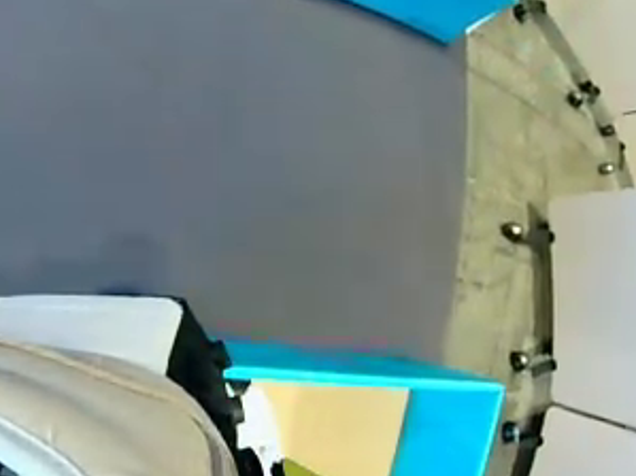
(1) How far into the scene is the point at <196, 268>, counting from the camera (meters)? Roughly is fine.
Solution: Roughly 0.40 meters from the viewpoint.
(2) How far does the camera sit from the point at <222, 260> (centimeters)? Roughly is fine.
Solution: I'd estimate 41 centimeters.
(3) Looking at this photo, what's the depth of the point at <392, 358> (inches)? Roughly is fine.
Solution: Estimated at 19 inches.
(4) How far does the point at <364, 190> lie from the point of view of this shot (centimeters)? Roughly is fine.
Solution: The point at <364, 190> sits about 48 centimeters away.
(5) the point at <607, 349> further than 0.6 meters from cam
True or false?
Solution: true
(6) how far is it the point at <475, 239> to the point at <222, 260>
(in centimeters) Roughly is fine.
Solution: The distance is about 132 centimeters.
